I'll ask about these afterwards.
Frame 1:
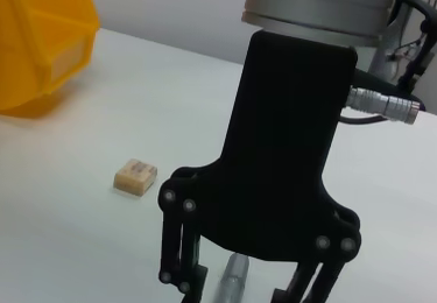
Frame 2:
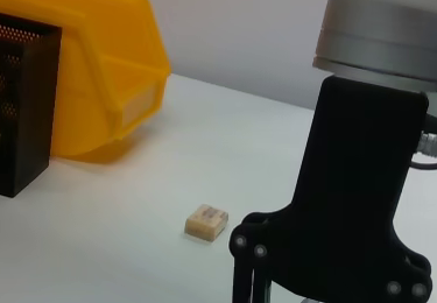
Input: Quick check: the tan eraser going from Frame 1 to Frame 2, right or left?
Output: Right.
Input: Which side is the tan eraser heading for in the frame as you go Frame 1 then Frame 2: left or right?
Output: Right.
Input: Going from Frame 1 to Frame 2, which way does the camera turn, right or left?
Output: Left.
